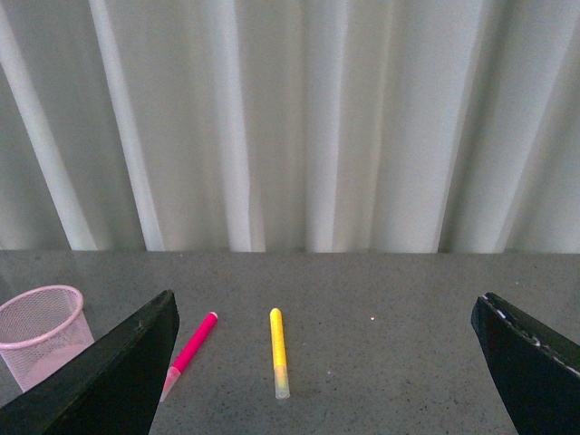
### quick q: the spot at 384,209 under 100 centimeters from the cam?
Yep

### depth from camera for the spot at 45,278
(in centimetres) Round it. Number only.
58

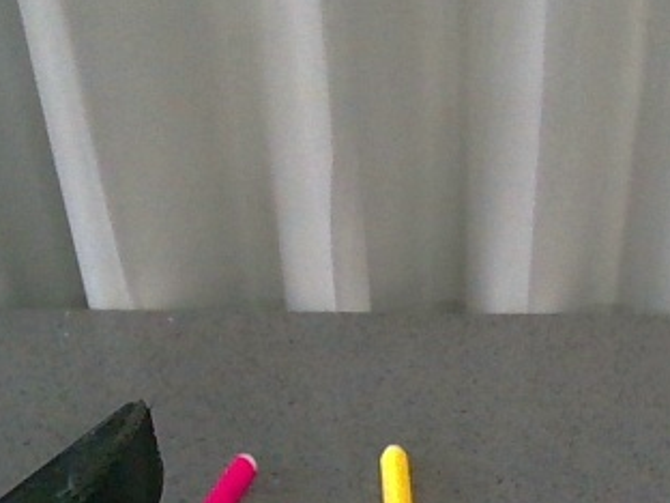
### quick q: the spot at 192,48 under 100 centimeters from the cam?
Yep

### depth from camera for the spot at 456,145
(in centimetres) Round it. Number only.
61

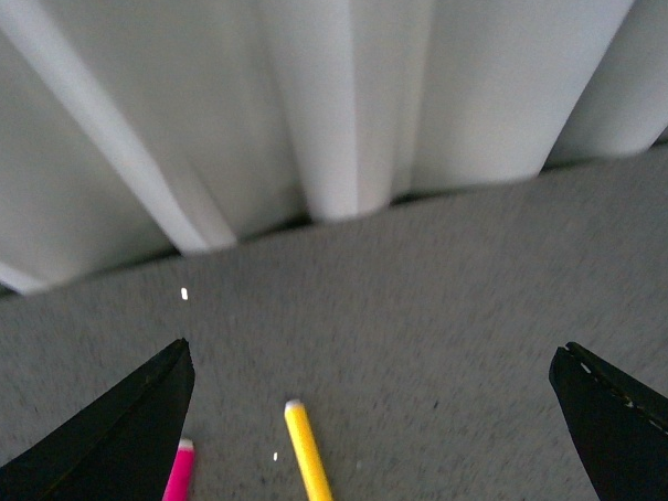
### quick q: the spot at 103,372 under 70 centimeters from the cam?
Yep

### depth from camera for the spot at 477,351
(in centimetres) Round it. Number only.
31

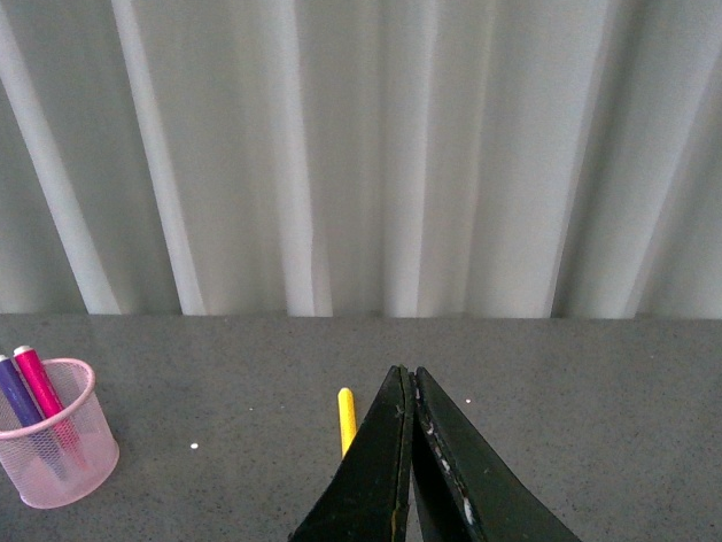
### quick q: the spot at 569,107 under 20 centimeters from the cam?
Nope

### depth from camera for the spot at 579,148
(in centimetres) Round it. Number only.
52

